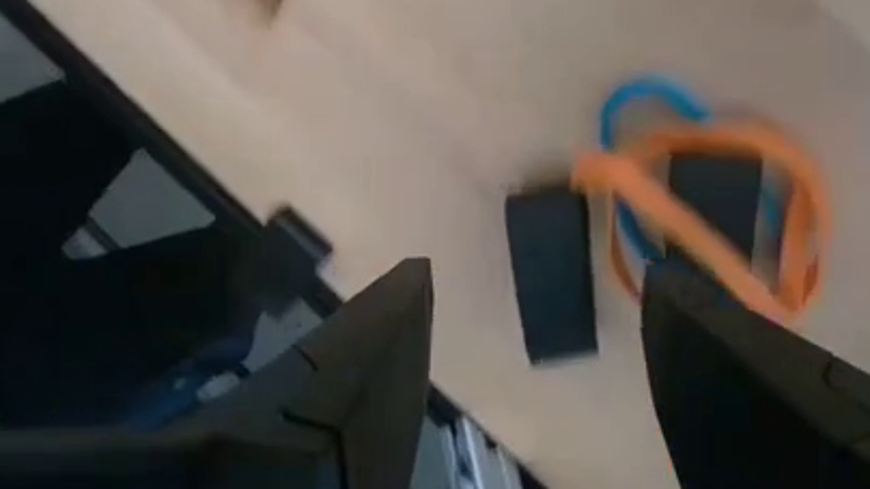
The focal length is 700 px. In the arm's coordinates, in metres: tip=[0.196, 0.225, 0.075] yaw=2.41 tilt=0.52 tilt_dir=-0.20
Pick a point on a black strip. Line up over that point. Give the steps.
Black strip: pixel (550, 272)
Spot straight below the gripper: (665, 79)
Error right in the picture ≈ -0.018 m
Error up in the picture ≈ -0.053 m
Picture right, in the arm's axes = (cos(yaw), sin(yaw)) = (cos(2.41), sin(2.41)) = (-0.744, 0.668)
Picture up, in the arm's axes = (-sin(yaw), cos(yaw)) = (-0.668, -0.744)
Move = error right × picture right + error up × picture up = -0.018 × (-0.744, 0.668) + (-0.053) × (-0.668, -0.744) = (0.049, 0.027) m
Target = tip + move = (0.196, 0.225) + (0.049, 0.027) = (0.245, 0.252) m
Length of the move = √(0.049² + 0.027²) = 0.056 m
Lined up to begin with (within 0.02 m)? 0.056 ≥ 0.02, so no
